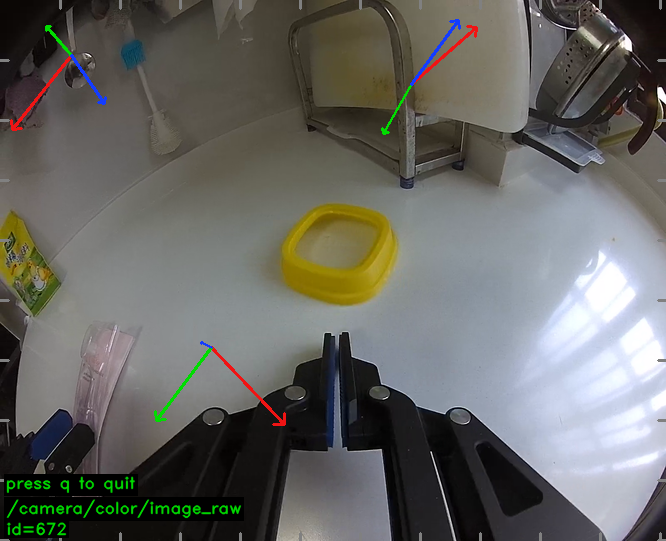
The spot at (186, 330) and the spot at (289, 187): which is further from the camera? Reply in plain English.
The spot at (289, 187) is the farther one.

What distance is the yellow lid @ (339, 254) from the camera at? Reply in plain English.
I'd say 6.7 inches.

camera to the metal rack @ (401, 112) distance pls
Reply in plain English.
The depth is 6.0 inches.

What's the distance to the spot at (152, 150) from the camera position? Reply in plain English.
The camera is 9.7 inches from the spot at (152, 150).

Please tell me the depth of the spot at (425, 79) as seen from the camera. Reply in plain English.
It's 4.8 inches away.

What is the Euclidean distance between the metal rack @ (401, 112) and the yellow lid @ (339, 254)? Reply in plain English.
Just about 4.6 inches.

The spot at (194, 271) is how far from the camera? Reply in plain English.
The depth is 7.3 inches.

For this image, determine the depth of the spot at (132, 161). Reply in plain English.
The camera is 9.4 inches from the spot at (132, 161).

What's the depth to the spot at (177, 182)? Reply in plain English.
It's roughly 11.4 inches from the lens.

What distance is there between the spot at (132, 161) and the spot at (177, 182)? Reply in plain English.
Best guess: 3.2 inches.

